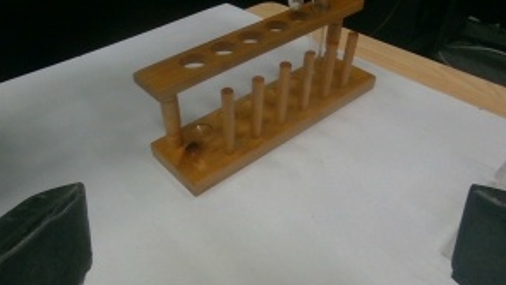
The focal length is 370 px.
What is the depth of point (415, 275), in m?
0.245
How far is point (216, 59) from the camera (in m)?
0.287
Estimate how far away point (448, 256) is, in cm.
25.3
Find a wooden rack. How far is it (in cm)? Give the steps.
Position in the image: (206, 148)
Edge pixels: (238, 30), (284, 140)
Span in pixels = √((284 - 238)² + (140 - 30)²) = 119 px
True span ≈ 10.2 cm
Depth = focal length × true span / span in pixels = 370 × 10.2 / 119 = 31.7 cm
